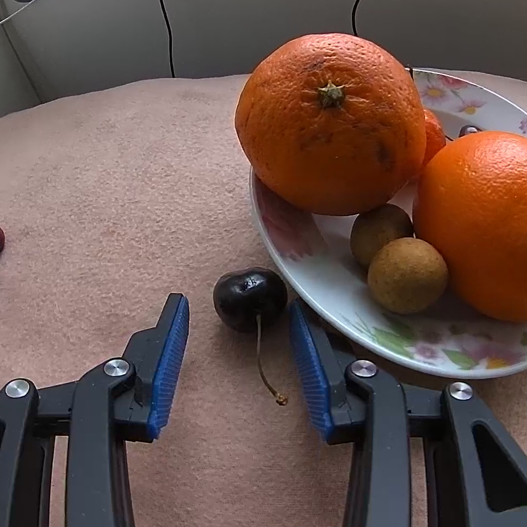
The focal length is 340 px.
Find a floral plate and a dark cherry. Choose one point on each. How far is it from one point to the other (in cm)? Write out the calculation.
Floral plate: at (451, 341), depth ≈ 8.8 cm
Dark cherry: at (252, 292), depth ≈ 11.9 cm
Difference across the image ≈ 6.6 cm
Depth difference = 11.9 - 8.8 = 3.1 cm
Total distance = √(difference across the image² + depth difference²) = √(6.6² + 3.1²) = 7.3 cm
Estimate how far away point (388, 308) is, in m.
0.10
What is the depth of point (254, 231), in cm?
16.0
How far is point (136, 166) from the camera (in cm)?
20.7
